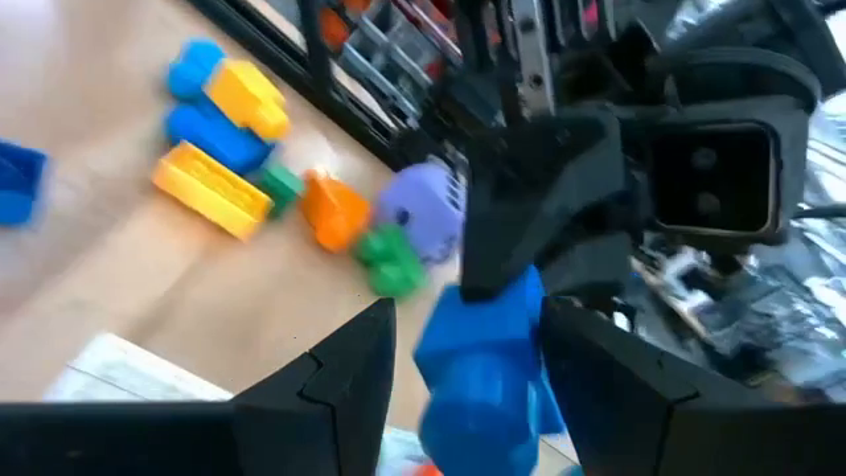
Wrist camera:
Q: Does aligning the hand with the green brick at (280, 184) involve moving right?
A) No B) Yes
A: A
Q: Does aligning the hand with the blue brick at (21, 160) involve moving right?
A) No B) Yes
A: A
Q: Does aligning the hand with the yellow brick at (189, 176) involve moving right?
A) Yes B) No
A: B
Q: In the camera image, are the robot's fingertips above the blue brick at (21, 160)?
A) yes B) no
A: B
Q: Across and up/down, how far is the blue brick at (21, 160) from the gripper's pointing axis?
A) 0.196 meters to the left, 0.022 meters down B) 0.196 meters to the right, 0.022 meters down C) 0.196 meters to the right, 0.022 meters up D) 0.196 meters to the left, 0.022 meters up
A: D
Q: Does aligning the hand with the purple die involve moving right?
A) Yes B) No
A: B
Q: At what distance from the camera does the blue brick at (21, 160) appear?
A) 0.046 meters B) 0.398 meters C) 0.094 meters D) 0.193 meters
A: D
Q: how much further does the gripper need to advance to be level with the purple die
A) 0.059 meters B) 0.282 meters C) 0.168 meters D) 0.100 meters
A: B
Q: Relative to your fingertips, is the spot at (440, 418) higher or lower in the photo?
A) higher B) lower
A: B
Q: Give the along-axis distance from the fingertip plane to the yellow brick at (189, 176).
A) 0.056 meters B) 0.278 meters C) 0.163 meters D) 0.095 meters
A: C
